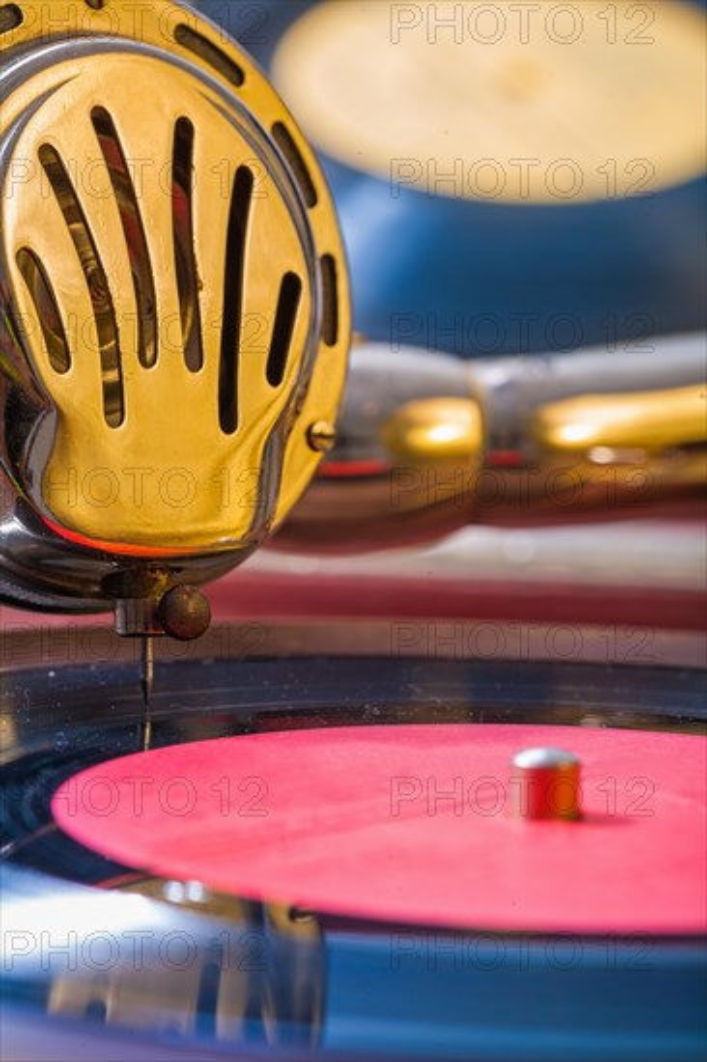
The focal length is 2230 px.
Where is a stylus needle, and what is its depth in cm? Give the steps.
Location: (147, 688)
Endpoints: (145, 750), (147, 636)
Apparent size = sqrt((147 - 145)^2 + (750 - 636)^2) = 114 px
True size ≈ 1.1 cm
Distance from the camera = focal length * true size / apparent size = 2230 * 1.1 / 114 = 21.5 cm
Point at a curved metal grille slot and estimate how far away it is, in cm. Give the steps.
Location: (91, 282)
Endpoints: (49, 145), (122, 421)
Apparent size = sqrt((122 - 49)^2 + (421 - 145)^2) = 285 px
True size ≈ 2.5 cm
Distance from the camera = focal length * true size / apparent size = 2230 * 2.5 / 285 = 19.6 cm
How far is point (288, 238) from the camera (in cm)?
20.9
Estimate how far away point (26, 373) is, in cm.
18.5
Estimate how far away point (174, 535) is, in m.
0.196
